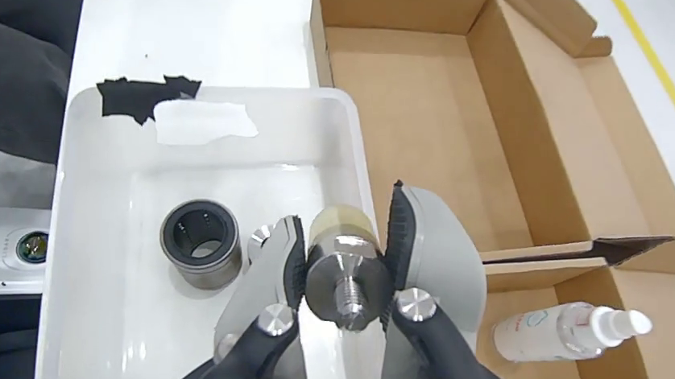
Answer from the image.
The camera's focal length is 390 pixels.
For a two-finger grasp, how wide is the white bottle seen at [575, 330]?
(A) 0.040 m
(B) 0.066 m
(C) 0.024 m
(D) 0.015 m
A
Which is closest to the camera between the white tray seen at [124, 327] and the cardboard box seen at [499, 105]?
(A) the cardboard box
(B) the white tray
B
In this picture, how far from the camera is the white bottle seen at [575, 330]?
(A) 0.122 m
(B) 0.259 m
B
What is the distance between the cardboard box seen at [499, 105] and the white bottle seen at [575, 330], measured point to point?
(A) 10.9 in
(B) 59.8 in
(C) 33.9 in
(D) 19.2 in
A
